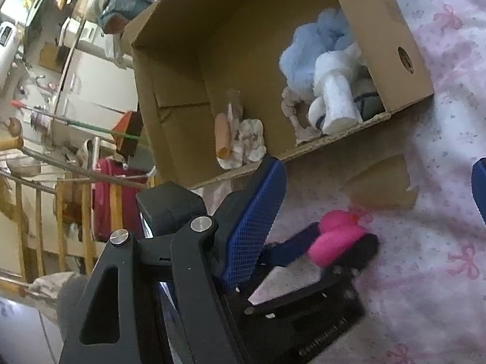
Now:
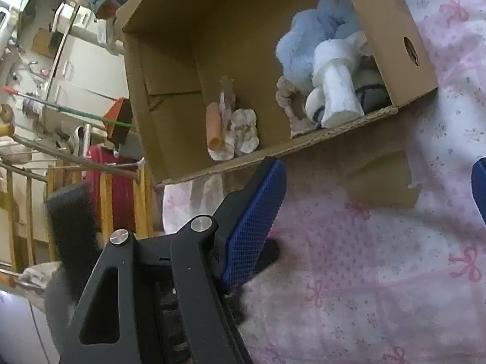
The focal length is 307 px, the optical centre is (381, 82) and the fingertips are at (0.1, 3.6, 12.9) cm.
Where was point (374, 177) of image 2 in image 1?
[374, 180]
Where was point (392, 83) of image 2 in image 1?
[385, 91]
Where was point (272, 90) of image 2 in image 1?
[278, 100]
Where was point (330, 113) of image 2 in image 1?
[330, 120]
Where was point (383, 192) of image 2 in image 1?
[383, 195]
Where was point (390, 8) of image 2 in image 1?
[384, 20]
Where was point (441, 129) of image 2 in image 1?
[436, 133]
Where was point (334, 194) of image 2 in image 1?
[338, 199]
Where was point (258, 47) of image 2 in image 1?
[262, 59]
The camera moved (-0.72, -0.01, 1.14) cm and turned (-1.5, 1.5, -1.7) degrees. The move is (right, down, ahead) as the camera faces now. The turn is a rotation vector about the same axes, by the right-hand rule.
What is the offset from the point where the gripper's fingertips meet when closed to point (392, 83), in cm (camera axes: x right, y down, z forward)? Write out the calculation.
In image 1: (385, 91)
Lens distortion: small
Corrected for the turn = (385, 91) rotated by (1.5, -1.5, 1.7) degrees = (377, 83)
Parallax in x = 377 − 392 = -15 px
Pixels from centre = 377 − 381 = -4 px
Depth = (focal length × move right − pixels from centre × move ahead) / parallax = (307 × (-0.72) − (-4) × 1.14) / (-15) = (-221.04 − (-4.56)) / (-15) = -216.48 / (-15) = 14.4 cm
Right of the camera = (x − centre x) × depth / focal length = (392 − 381) × 14.4 / 307 = 0.5 cm
Down from the camera = (y − centre y) × depth / focal length = (83 − 82) × 14.4 / 307 = 0.0 cm
From the fingertips = (right, down, depth) − fingertips = (0.5, 0.0, 14.4) − (0.1, 3.6, 12.9) = (0.4, -3.6, 1.5) cm
Would closing now pinch that exact spot? no
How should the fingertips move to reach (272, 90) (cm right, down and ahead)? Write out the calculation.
In image 1: (278, 100)
Lens distortion: small
Corrected for the turn = (278, 100) rotated by (1.5, -1.5, 1.7) degrees = (269, 89)
Parallax in x = 269 − 272 = -3 px, too small to triangulate
Depth by eye ≈ 28.5 cm
Right of the camera ≈ -10.5 cm
Down from the camera ≈ 0.7 cm
From the fingertips = (right, down, depth) − fingertips = (-10.5, 0.7, 28.5) − (0.1, 3.6, 12.9) = (-10.6, -2.9, 15.6) cm
Would closing now pinch that exact spot? no
